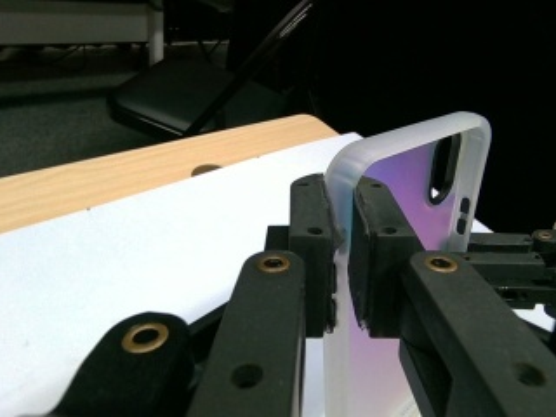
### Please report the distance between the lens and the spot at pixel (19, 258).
32.0 cm

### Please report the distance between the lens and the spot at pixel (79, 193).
41.2 cm

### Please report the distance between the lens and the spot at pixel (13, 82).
166.2 cm

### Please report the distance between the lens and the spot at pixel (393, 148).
9.5 cm

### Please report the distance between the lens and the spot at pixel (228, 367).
5.2 cm

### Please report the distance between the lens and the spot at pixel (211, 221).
38.7 cm

